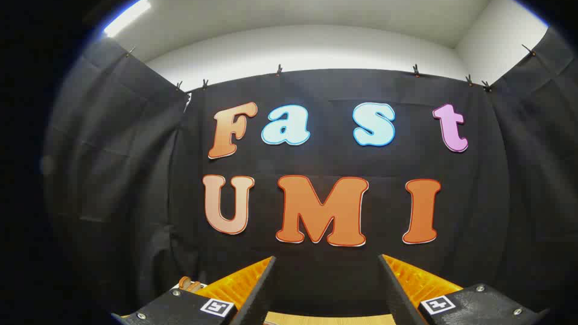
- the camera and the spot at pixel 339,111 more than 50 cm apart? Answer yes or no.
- yes
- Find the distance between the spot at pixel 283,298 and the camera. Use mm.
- roughly 679 mm
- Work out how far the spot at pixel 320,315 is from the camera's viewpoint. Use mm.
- roughly 615 mm
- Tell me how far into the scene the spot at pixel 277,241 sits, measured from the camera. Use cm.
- roughly 74.5 cm
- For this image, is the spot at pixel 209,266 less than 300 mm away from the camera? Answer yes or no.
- no
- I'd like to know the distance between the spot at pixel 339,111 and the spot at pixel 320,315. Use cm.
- roughly 104.3 cm
